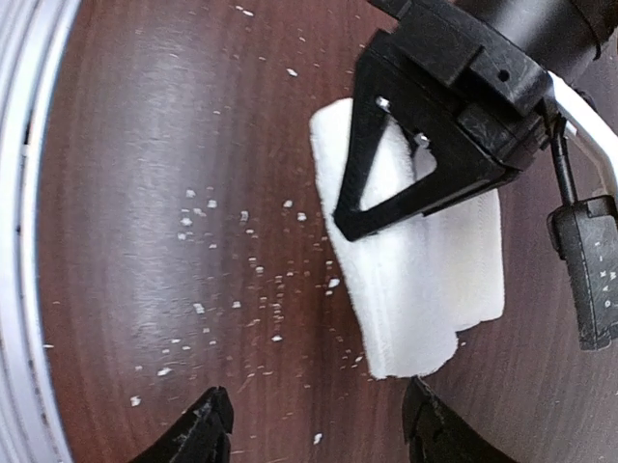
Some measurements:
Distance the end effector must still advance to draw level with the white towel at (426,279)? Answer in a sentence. The forward offset of the white towel at (426,279) from the gripper's fingertips along the tool axis is 5.6 cm.
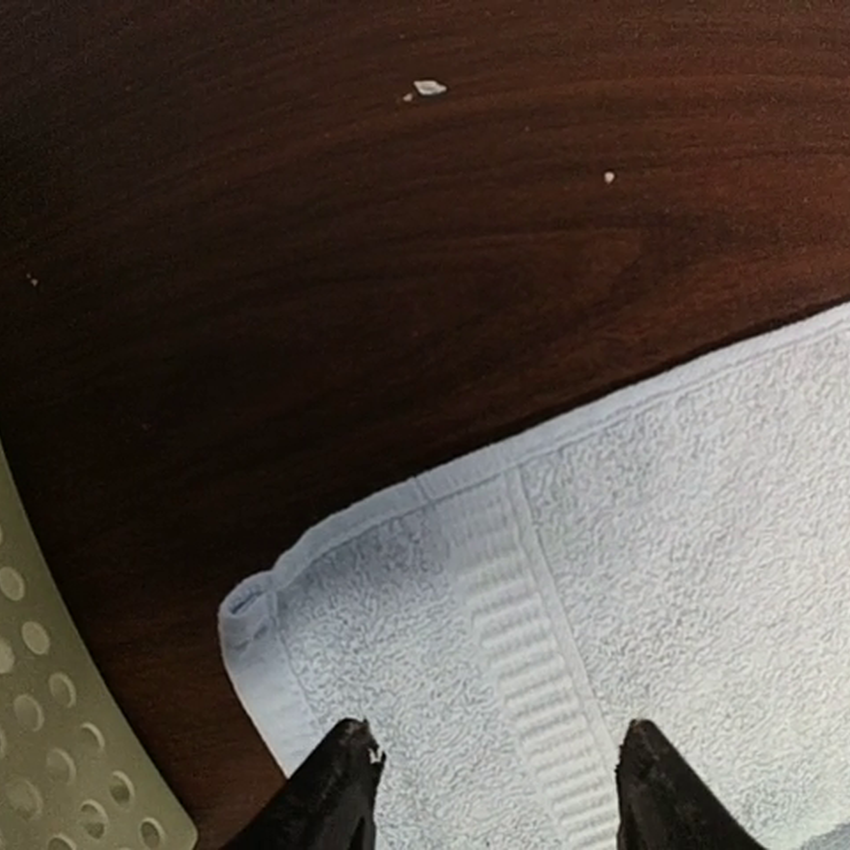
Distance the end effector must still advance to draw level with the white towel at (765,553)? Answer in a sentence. The forward offset of the white towel at (765,553) from the gripper's fingertips along the tool axis is 5.9 cm.
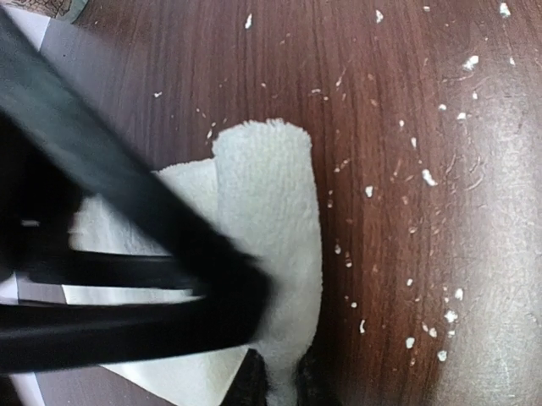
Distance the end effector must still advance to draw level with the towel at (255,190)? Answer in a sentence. The forward offset of the towel at (255,190) from the gripper's fingertips along the tool axis is 1.9 cm.
